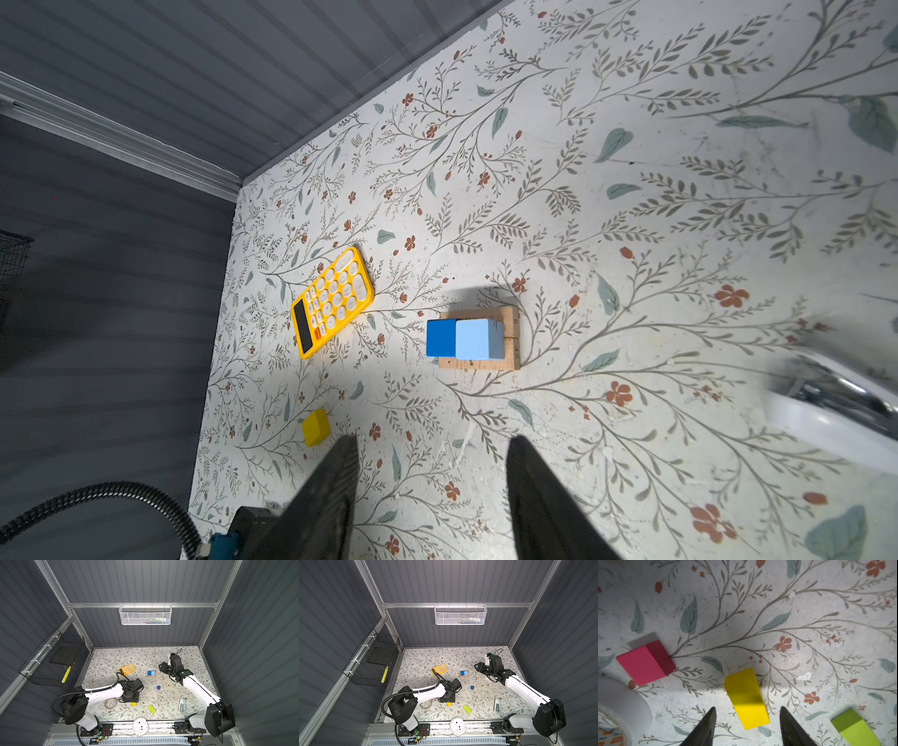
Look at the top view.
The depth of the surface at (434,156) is 14.8 inches.
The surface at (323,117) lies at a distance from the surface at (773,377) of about 25.6 inches.
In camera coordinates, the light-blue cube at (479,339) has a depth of 9.7 inches.
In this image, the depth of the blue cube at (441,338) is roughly 10.5 inches.
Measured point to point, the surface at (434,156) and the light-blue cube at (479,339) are 8.9 inches apart.
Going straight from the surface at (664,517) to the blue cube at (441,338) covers 7.1 inches.
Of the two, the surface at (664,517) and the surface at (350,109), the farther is the surface at (350,109).
